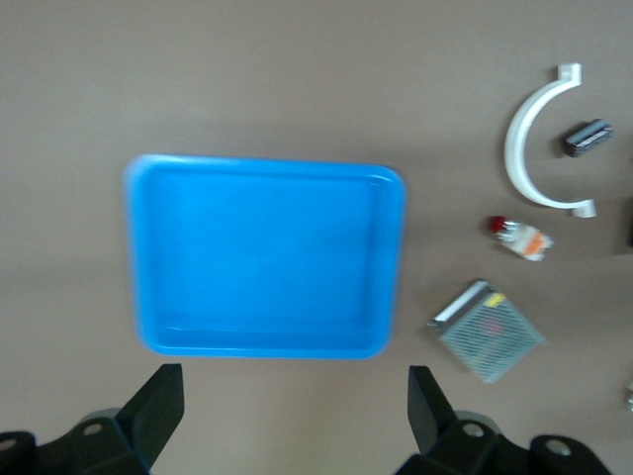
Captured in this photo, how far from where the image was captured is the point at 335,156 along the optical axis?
484mm

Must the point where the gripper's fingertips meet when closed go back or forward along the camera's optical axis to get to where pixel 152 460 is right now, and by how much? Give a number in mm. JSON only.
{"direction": "back", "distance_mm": 34}

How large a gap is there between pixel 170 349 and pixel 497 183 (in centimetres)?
48.9

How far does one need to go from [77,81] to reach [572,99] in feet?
1.985

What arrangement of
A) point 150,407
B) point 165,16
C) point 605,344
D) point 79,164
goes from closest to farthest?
1. point 150,407
2. point 165,16
3. point 79,164
4. point 605,344

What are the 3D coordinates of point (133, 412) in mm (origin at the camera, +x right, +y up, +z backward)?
(-57, -52, -116)

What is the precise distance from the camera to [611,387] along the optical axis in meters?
0.614

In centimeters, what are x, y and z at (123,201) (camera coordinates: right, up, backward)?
(-24.6, 5.1, -47.8)

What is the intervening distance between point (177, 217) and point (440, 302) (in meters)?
0.379

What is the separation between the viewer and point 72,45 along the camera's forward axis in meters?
0.429

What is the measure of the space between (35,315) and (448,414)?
1.895ft

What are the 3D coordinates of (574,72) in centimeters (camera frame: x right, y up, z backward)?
(30.1, 20.0, -45.0)

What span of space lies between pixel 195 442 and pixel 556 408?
57.7 centimetres

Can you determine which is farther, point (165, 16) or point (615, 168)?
point (615, 168)

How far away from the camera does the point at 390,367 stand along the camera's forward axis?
57.2 centimetres

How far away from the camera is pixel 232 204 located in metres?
0.488

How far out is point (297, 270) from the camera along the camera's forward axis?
51.9cm

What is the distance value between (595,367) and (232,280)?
1.901 feet

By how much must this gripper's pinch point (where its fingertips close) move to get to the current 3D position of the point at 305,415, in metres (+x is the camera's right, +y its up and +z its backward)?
(-0.012, -0.203, -0.419)

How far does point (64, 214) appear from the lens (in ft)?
1.565

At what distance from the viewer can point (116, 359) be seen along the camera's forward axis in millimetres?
536

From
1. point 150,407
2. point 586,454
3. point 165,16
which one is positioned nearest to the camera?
point 586,454

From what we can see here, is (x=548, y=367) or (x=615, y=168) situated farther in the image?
(x=548, y=367)

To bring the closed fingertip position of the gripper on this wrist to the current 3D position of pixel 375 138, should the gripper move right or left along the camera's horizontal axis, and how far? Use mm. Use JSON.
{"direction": "right", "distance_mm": 80}

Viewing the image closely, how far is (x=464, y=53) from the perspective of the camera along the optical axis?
1.516ft

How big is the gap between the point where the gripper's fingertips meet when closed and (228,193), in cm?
35.8

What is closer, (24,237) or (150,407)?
(150,407)
